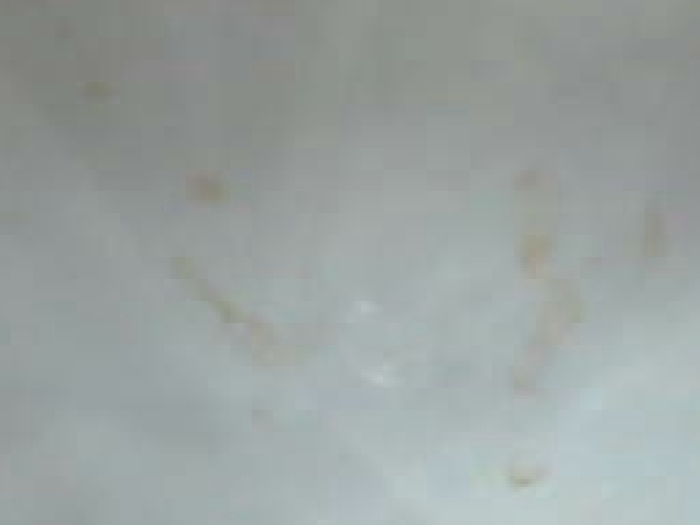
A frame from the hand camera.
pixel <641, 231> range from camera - 102 millimetres
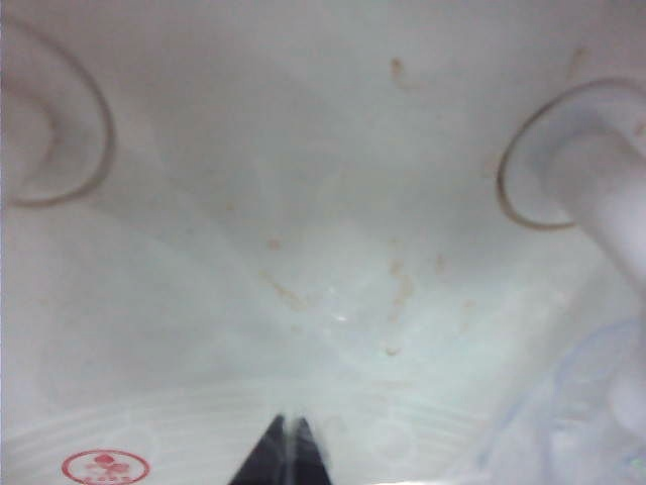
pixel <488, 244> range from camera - 101 millimetres
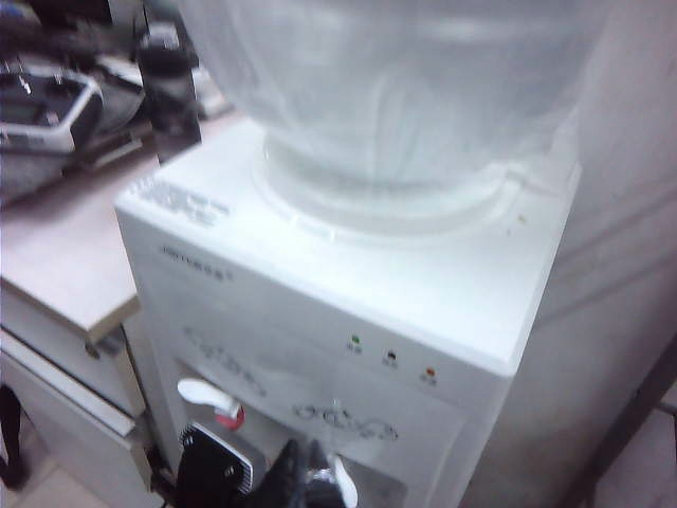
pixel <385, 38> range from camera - 222 millimetres
